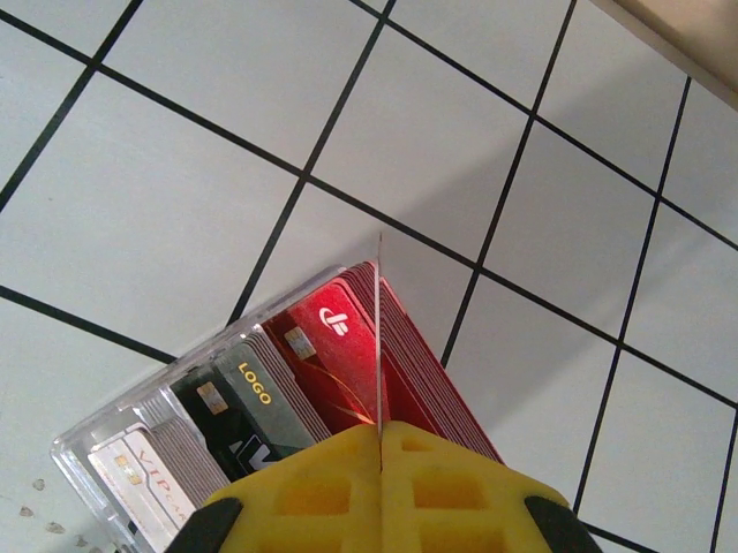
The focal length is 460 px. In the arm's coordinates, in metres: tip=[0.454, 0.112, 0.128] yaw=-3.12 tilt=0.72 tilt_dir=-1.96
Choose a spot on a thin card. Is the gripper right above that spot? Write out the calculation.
Thin card: pixel (379, 334)
Where the gripper would land: (322, 421)
Gap right in the picture ≈ 0.011 m
Gap up in the picture ≈ 0.025 m
Picture right, in the arm's axes = (cos(yaw), sin(yaw)) = (cos(-3.12), sin(-3.12)) = (-1.000, -0.022)
Picture up, in the arm's axes = (-sin(yaw), cos(yaw)) = (0.022, -1.000)
Move = gap right * picture right + gap up * picture up = 0.011 * (-1.000, -0.022) + 0.025 * (0.022, -1.000) = (-0.010, -0.025) m
Goal = tip + move = (0.454, 0.112) + (-0.010, -0.025) = (0.444, 0.087) m
Length of the move = sqrt((-0.010)^2 + (-0.025)^2) = 0.027 m
Lined up (within 0.02 m)? 0.027 >= 0.02, so no
